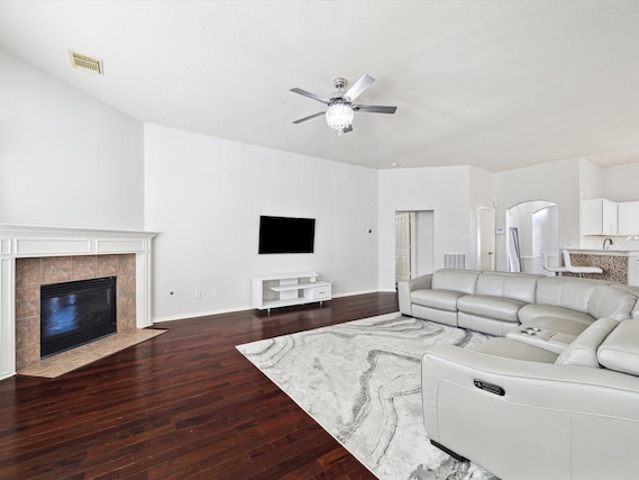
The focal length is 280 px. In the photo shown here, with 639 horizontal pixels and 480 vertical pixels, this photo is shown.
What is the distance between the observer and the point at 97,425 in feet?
6.23

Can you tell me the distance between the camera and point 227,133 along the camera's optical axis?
4451 millimetres

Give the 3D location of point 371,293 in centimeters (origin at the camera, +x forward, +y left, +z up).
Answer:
(642, -117, -123)

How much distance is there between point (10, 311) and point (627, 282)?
8095 mm

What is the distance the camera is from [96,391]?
7.60 ft

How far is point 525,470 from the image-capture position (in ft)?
4.34

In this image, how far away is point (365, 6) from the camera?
201cm

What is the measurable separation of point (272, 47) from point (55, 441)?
3.24 m

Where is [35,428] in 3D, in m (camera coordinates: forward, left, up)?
(1.86, 1.89, -1.26)

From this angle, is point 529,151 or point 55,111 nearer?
point 55,111

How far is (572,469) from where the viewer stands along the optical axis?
4.01 ft

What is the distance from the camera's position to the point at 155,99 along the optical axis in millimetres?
3393

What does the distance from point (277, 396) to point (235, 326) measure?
1959 millimetres

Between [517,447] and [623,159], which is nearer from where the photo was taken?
[517,447]

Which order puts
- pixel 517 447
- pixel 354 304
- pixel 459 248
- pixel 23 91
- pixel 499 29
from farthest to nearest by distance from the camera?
pixel 459 248
pixel 354 304
pixel 23 91
pixel 499 29
pixel 517 447

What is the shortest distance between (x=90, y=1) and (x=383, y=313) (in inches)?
191

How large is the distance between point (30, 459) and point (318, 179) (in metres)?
5.24

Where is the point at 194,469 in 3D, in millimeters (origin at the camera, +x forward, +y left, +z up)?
(1546, 687, -1262)

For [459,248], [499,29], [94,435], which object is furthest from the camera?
[459,248]

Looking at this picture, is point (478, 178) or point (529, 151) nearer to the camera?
point (529, 151)

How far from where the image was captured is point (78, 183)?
10.7 feet

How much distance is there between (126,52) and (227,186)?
2.41 m

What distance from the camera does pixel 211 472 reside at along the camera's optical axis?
1.52m
